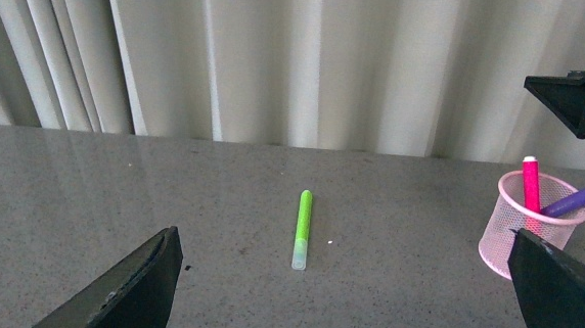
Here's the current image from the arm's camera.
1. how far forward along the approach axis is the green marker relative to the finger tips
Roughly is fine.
26 cm
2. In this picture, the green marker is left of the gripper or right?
Left
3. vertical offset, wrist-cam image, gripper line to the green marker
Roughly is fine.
Down by 26 cm
